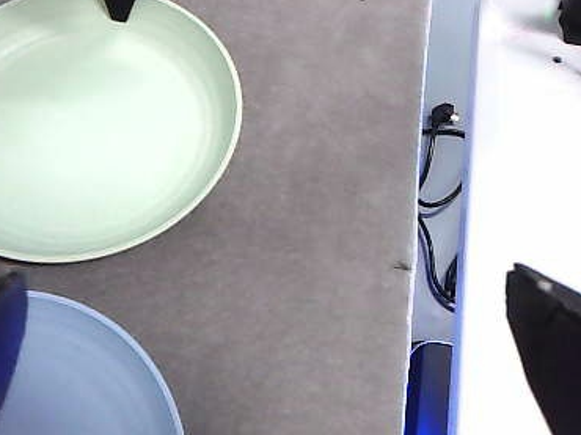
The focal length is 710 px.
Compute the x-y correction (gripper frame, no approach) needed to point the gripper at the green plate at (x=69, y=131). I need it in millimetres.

It's 125 mm left and 77 mm down.

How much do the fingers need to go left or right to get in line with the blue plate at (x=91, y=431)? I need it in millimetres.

87 mm left.

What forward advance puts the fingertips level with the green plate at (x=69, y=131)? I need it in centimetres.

Still 31.0 cm.

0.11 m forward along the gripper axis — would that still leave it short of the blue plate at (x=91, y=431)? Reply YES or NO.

YES.

